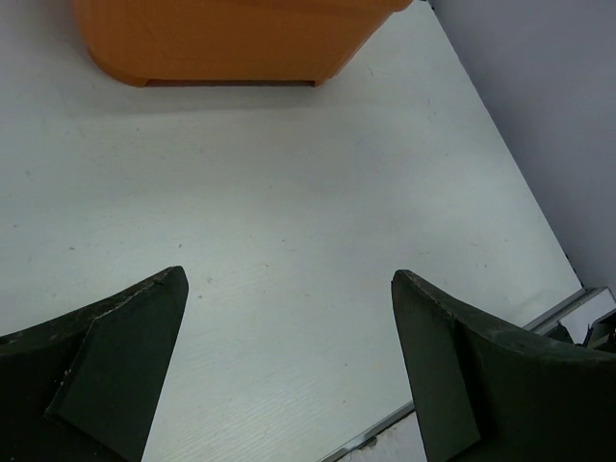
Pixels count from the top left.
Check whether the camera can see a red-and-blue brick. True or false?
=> False
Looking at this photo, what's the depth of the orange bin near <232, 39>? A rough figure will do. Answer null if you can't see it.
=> I'd estimate 391 mm.
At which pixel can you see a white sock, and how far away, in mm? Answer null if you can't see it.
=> null
